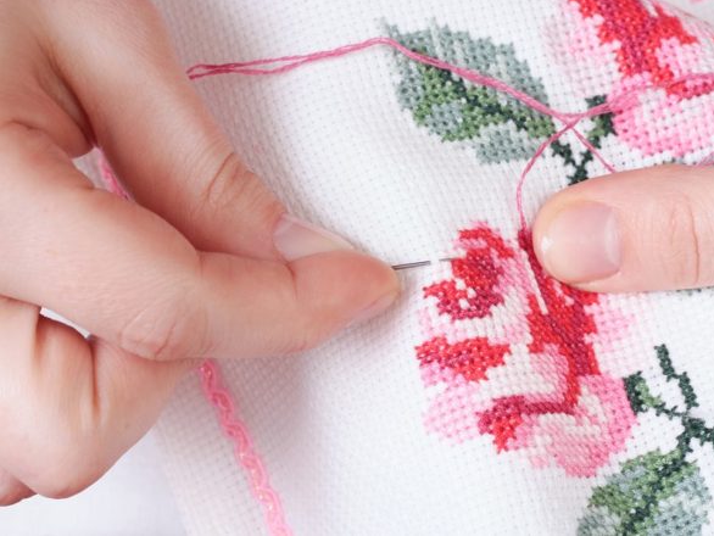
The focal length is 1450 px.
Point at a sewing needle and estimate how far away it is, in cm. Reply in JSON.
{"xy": [417, 264], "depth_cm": 24.1}
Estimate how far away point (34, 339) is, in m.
0.219
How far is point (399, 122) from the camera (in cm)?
24.9
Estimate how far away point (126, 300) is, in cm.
21.2
